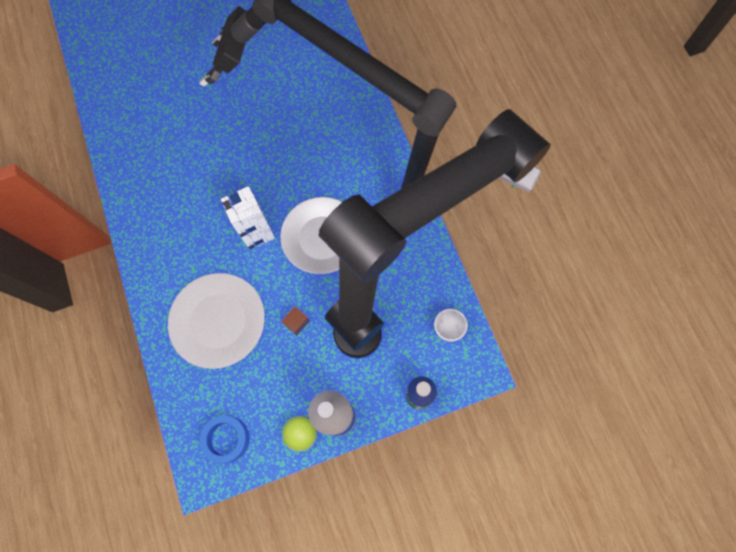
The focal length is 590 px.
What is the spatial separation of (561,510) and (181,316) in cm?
157.2

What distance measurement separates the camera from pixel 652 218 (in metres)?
2.498

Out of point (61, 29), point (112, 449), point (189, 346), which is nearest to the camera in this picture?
point (189, 346)

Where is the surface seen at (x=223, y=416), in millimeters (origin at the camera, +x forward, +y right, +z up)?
(1404, -344, -333)

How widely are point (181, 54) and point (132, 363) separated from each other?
4.146 feet

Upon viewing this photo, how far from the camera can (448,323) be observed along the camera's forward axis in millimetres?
1494

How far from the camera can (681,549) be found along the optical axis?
7.027 ft

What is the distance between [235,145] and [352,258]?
3.043 ft

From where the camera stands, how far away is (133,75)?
1.732 metres

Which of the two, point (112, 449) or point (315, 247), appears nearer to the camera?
point (315, 247)

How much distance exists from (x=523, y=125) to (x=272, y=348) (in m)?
0.814

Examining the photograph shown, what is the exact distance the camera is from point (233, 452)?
4.528 ft

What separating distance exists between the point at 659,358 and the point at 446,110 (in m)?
1.780

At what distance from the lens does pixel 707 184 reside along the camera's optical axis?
2.534 meters

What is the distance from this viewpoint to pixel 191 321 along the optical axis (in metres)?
1.516

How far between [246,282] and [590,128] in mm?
1833

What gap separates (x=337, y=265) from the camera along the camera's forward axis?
5.022 ft

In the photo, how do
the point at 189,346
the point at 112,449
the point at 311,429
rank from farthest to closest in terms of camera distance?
1. the point at 112,449
2. the point at 189,346
3. the point at 311,429

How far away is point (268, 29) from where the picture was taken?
176.2cm

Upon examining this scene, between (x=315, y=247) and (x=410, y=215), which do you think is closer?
(x=410, y=215)

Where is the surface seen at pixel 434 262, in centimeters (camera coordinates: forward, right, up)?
(154.4, 17.4, 3.5)

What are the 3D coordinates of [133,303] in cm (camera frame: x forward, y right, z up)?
(153.9, -60.9, -7.1)
